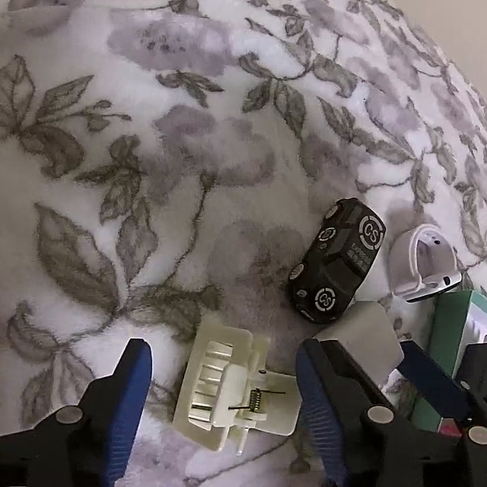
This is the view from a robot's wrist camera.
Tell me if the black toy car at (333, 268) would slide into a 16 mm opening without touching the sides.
No.
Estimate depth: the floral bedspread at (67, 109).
151 mm.
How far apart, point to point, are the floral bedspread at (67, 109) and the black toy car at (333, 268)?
152 mm.
